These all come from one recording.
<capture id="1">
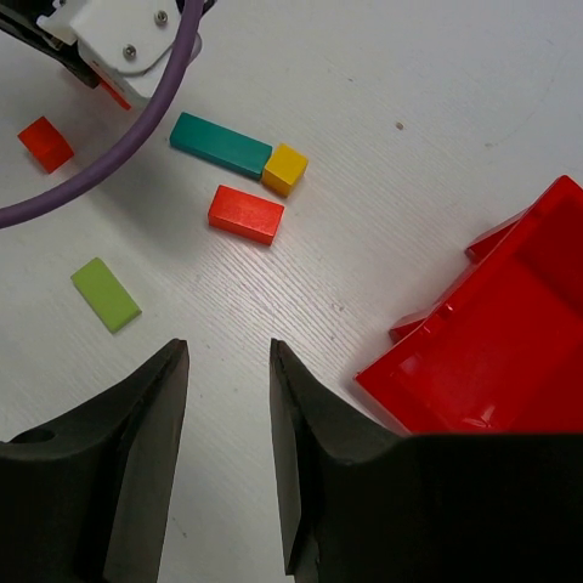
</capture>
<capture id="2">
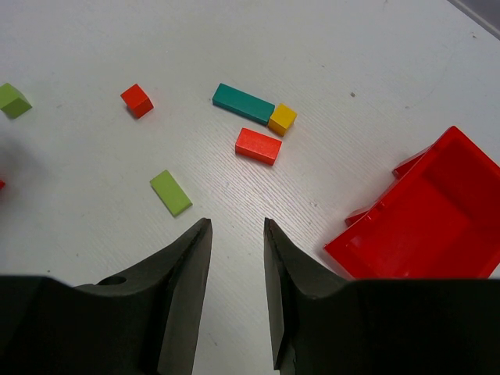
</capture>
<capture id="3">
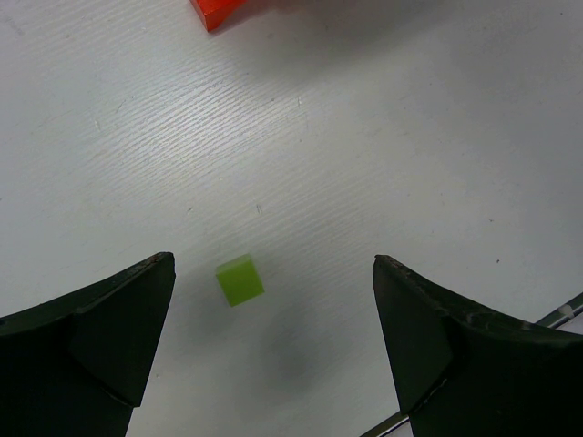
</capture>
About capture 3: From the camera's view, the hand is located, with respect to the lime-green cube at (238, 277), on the right.
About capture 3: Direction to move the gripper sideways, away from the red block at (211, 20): right.
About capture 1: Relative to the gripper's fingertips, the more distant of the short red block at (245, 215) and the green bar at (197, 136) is the green bar.
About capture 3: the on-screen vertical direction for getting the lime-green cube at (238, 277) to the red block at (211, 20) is up
